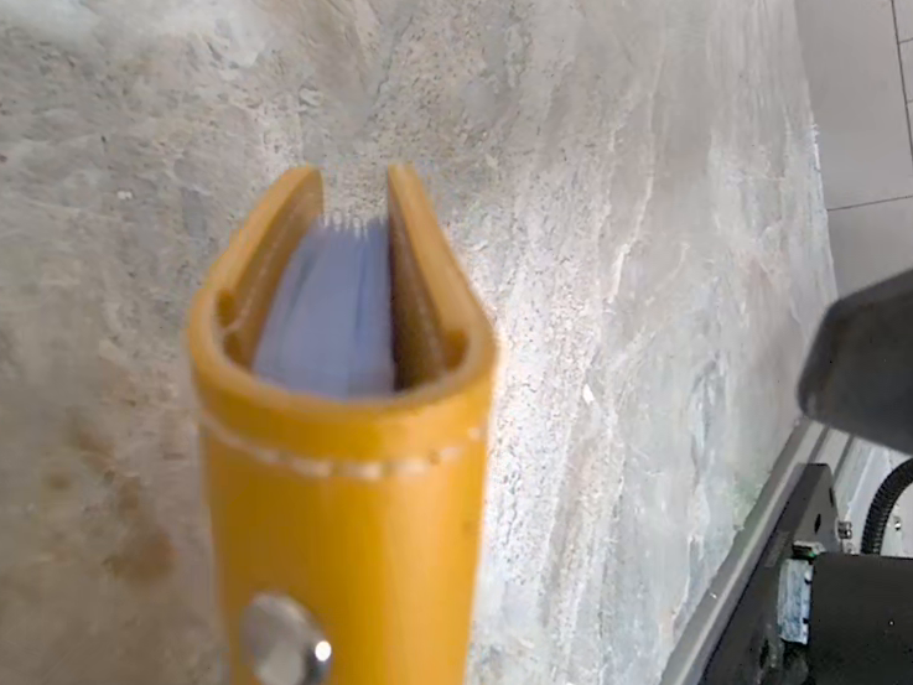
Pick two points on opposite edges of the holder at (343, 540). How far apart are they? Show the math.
Physical span ≈ 1.7 cm
Edges: (220, 610), (477, 580)
Span in the image = √((477 - 220)² + (610 - 580)²) = 259 px
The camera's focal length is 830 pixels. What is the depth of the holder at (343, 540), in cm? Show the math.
Distance = focal length · physical span / span in the image = 830 · 1.7 / 259 = 5.4 cm
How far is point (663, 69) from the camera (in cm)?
34.6
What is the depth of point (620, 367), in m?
0.29
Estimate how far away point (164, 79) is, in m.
0.15
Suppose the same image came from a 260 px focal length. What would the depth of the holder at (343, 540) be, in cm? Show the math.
Distance = focal length · physical span / span in the image = 260 · 1.7 / 259 = 1.7 cm
